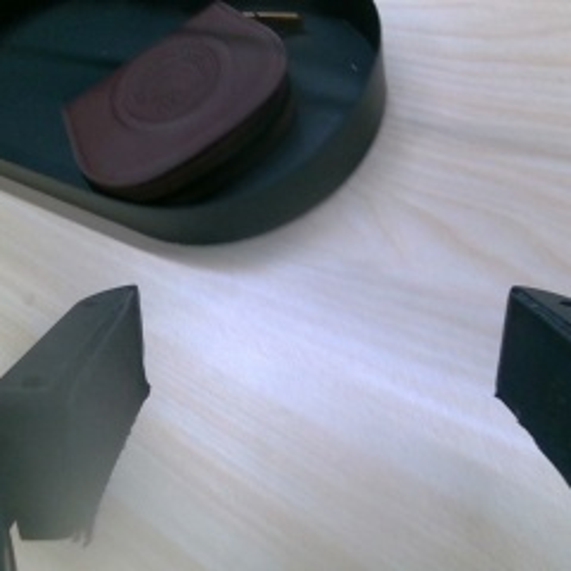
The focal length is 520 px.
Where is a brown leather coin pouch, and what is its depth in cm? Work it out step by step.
Location: (170, 124)
Edge pixels: (91, 181), (283, 48)
Apparent size = sqrt((283 - 91)^2 + (181 - 48)^2) = 234 px
True size ≈ 10.3 cm
Depth = focal length * true size / apparent size = 520 * 10.3 / 234 = 22.9 cm
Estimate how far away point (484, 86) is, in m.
0.224
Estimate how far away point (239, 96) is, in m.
0.221
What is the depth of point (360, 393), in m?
0.181
